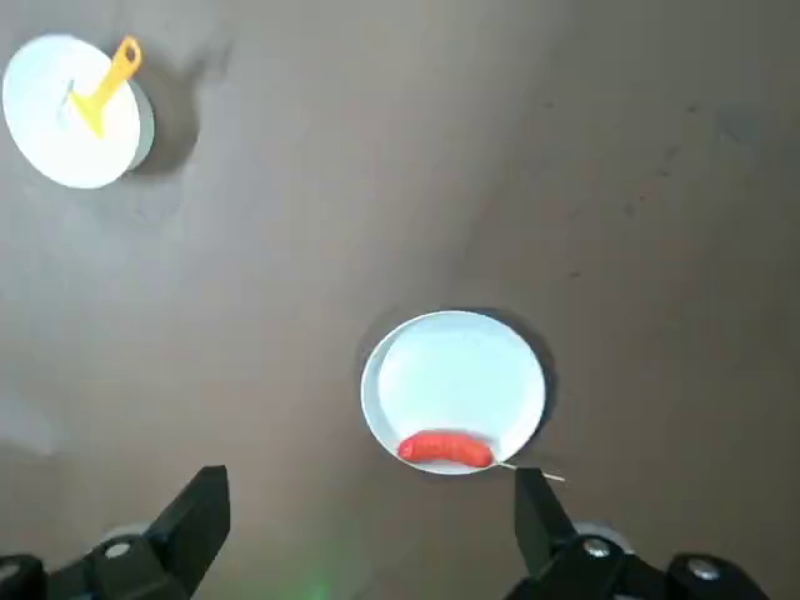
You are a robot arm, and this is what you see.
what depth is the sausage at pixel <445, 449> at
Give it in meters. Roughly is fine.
0.50 meters

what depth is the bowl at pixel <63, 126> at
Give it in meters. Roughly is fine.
0.44 meters

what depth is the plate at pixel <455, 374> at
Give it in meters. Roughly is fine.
0.50 meters

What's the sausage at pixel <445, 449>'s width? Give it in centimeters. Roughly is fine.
3 centimeters

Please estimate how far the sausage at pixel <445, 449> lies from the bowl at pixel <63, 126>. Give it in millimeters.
478 millimeters

